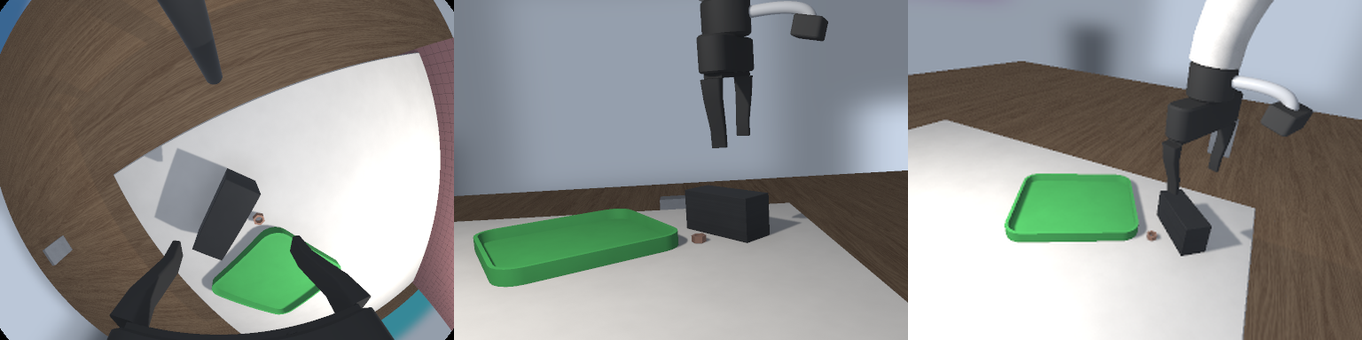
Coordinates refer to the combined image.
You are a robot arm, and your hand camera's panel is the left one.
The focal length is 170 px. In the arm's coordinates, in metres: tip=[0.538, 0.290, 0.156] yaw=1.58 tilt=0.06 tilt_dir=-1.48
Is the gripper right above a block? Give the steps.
Block: pixel (226, 214)
Going straight down, the gripper lands at: (237, 212)
Error right in the image ≈ -0.012 m
Error up in the image ≈ -0.003 m
Image right, in the arm's axes = (cos(yaw), sin(yaw)) = (cos(1.58), sin(1.58)) = (-0.009, 1.000)
Image up, in the arm's axes = (-sin(yaw), cos(yaw)) = (-1.000, -0.009)
Move = error right × image right + error up × image up = -0.012 × (-0.009, 1.000) + (-0.003) × (-1.000, -0.009) = (0.003, -0.012) m
New position = tip + move = (0.538, 0.290) + (0.003, -0.012) = (0.541, 0.278) m
Distance to move = √(0.003² + (-0.012)²) = 0.012 m
Lined up (within 0.02 m)? 0.012 < 0.02, so yes
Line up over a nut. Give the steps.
Nut: pixel (258, 221)
Going straight down, the gripper lands at: (237, 212)
Error right in the image ≈ 0.034 m
Error up in the image ≈ -0.043 m
Image right, in the arm's axes = (cos(yaw), sin(yaw)) = (cos(1.58), sin(1.58)) = (-0.009, 1.000)
Image up, in the arm's axes = (-sin(yaw), cos(yaw)) = (-1.000, -0.009)
Move = error right × image right + error up × image up = 0.034 × (-0.009, 1.000) + (-0.043) × (-1.000, -0.009) = (0.043, 0.034) m
New position = tip + move = (0.538, 0.290) + (0.043, 0.034) = (0.581, 0.324) m
Distance to move = √(0.043² + 0.034²) = 0.055 m
Lined up before moving (within 0.02 m)? 0.055 ≥ 0.02, so no
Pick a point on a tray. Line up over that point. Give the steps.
Tray: pixel (268, 275)
Going straight down, the gripper lands at: (237, 212)
Error right in the image ≈ 0.061 m
Error up in the image ≈ -0.168 m
Image right, in the arm's axes = (cos(yaw), sin(yaw)) = (cos(1.58), sin(1.58)) = (-0.009, 1.000)
Image up, in the arm's axes = (-sin(yaw), cos(yaw)) = (-1.000, -0.009)
Move = error right × image right + error up × image up = 0.061 × (-0.009, 1.000) + (-0.168) × (-1.000, -0.009) = (0.167, 0.063) m
New position = tip + move = (0.538, 0.290) + (0.167, 0.063) = (0.705, 0.353) m
Distance to move = √(0.167² + 0.063²) = 0.178 m
Lined up before moving (within 0.02 m)? 0.178 ≥ 0.02, so no
